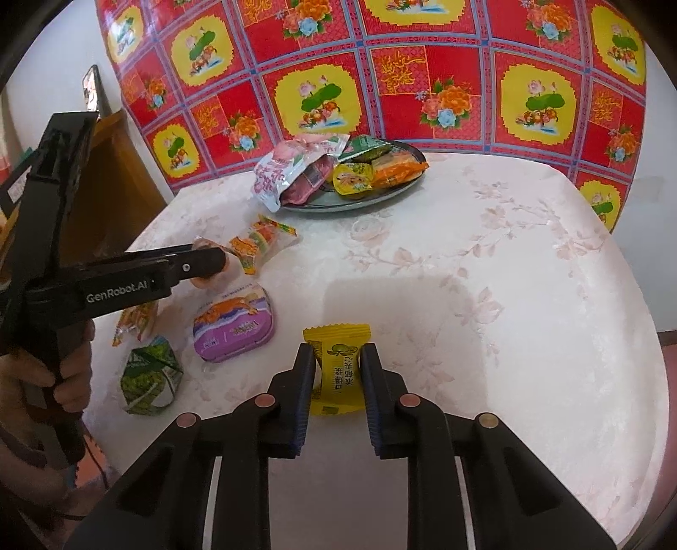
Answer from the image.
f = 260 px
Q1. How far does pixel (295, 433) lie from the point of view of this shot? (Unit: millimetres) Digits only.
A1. 69

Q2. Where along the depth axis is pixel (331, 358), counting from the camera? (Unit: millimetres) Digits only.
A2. 118

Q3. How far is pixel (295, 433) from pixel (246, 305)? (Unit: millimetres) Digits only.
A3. 108

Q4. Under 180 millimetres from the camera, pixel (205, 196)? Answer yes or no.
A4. No.

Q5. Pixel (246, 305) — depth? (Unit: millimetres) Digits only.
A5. 161

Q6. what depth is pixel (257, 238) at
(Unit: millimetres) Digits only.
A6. 199

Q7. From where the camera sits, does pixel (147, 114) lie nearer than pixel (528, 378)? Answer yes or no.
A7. No.

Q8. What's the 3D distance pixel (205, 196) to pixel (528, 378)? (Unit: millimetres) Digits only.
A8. 436

